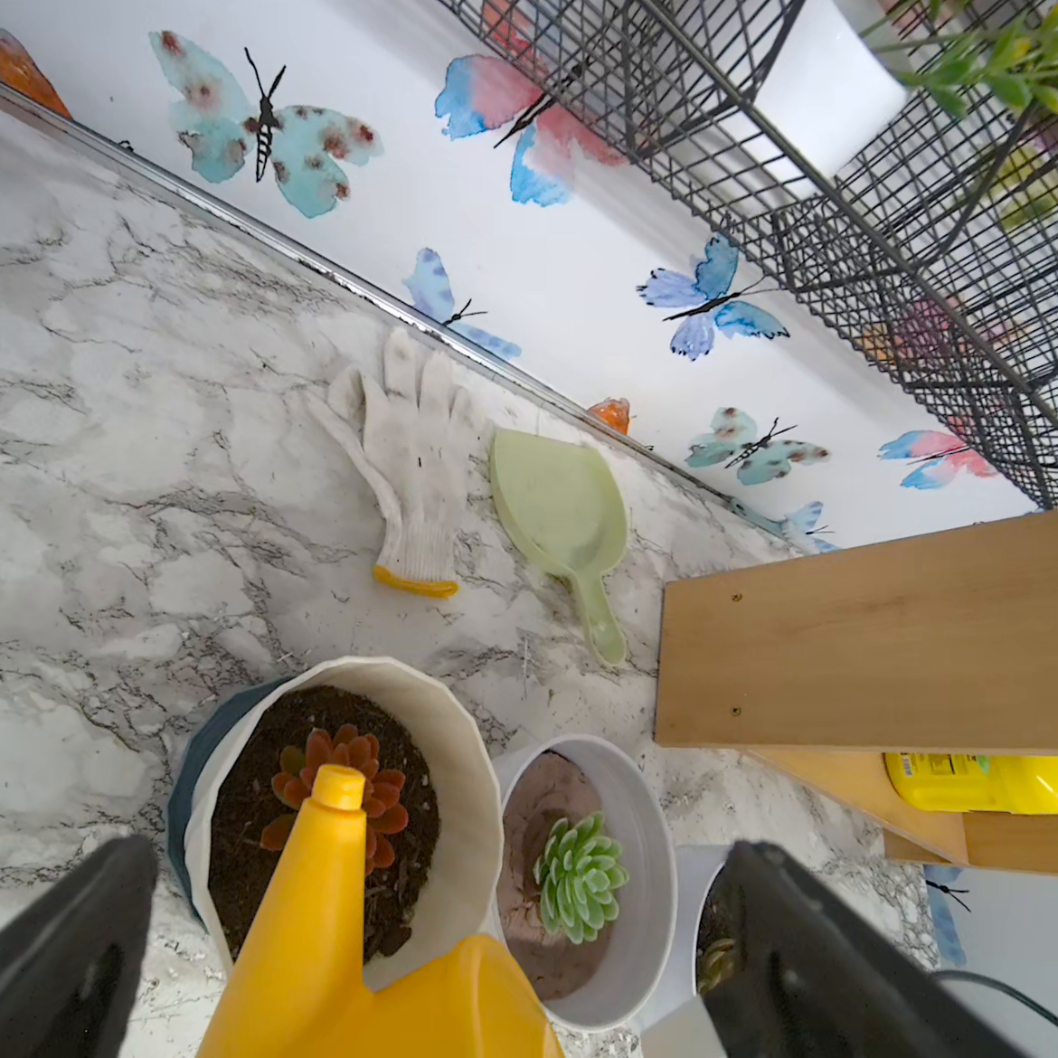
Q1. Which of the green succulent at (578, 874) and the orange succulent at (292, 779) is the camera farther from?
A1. The green succulent.

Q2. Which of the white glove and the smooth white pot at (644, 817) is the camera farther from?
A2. The white glove.

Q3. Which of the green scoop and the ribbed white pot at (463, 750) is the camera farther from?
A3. The green scoop.

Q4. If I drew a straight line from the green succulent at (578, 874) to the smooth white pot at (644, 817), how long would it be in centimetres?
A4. 6.6 cm.

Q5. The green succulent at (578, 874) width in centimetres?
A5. 5.0 cm.

